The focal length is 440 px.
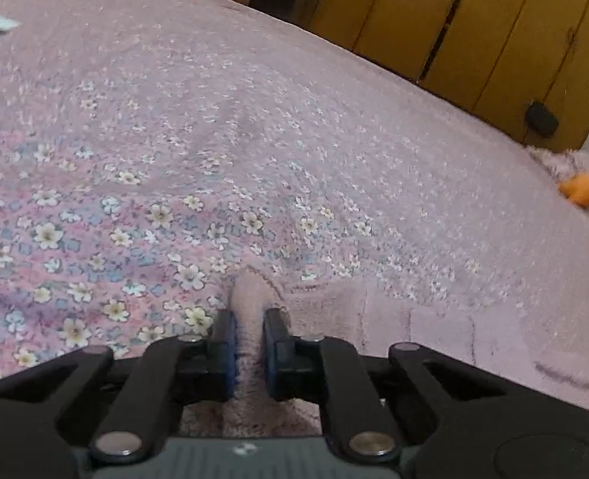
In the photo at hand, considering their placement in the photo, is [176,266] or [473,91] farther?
[473,91]

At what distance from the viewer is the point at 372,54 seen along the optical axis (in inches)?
96.25

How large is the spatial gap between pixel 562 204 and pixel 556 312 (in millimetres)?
567

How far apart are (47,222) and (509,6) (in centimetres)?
278.5

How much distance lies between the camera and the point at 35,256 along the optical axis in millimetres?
148

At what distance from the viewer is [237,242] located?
209mm

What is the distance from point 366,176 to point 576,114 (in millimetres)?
2793

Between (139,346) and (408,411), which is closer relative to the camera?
(408,411)

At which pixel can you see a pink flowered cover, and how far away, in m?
(76, 204), 0.179 m

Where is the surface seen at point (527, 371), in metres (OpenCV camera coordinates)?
(0.143, 0.081, 0.229)

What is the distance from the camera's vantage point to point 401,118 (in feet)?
2.206

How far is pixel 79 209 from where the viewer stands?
177mm

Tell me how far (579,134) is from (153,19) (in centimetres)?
284.3

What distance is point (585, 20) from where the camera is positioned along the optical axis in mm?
2051

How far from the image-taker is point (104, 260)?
0.162 m

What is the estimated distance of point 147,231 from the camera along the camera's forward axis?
0.186 m

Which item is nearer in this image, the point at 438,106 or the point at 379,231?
the point at 379,231

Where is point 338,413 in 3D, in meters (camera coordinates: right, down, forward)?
(0.008, 0.031, 0.072)
